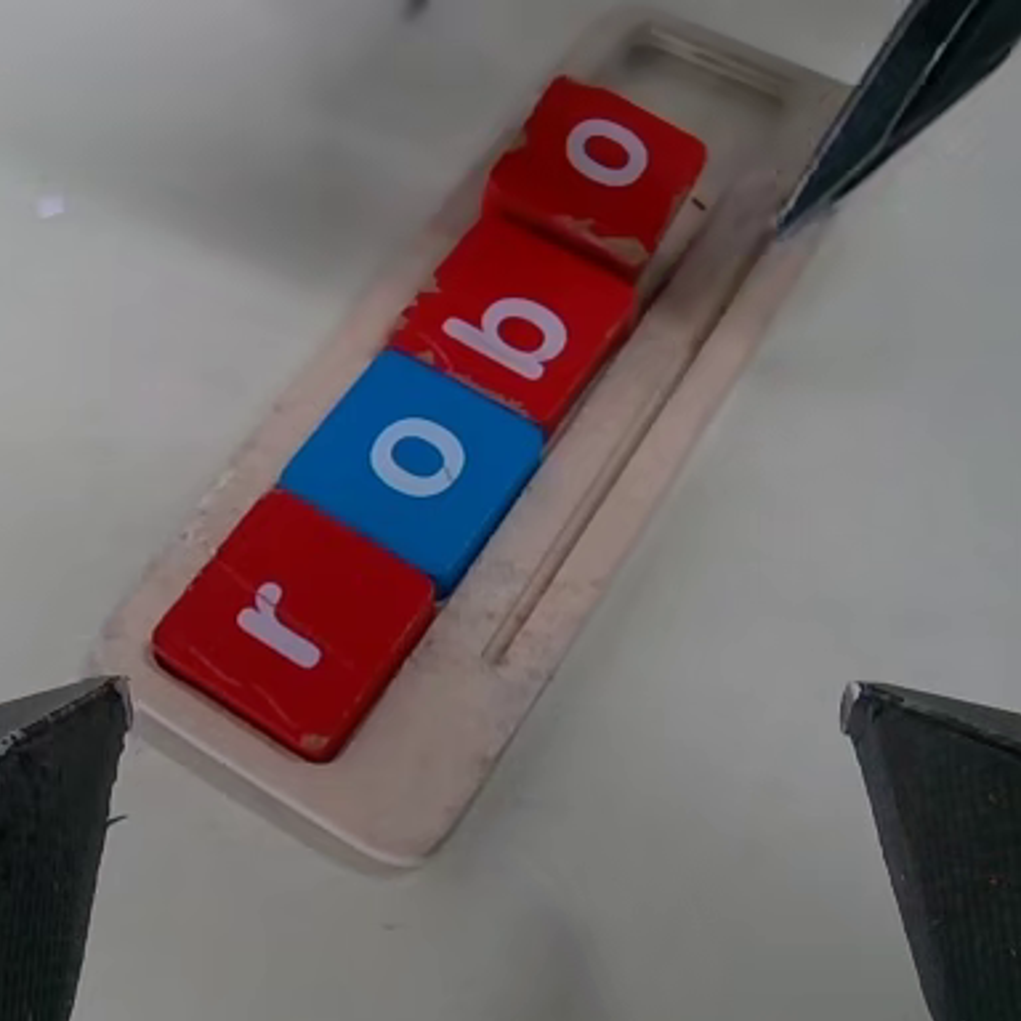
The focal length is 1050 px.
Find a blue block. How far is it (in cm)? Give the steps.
Position in the image: (421, 463)
Edges: (336, 408), (499, 517)
Apparent span = sqrt((499 - 336)^2 + (517 - 408)^2) = 196 px
True span ≈ 3.2 cm
Depth = focal length * true span / apparent span = 1050 * 3.2 / 196 = 17.1 cm
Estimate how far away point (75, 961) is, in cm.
8.7
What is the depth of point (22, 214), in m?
0.193
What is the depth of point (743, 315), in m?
0.178
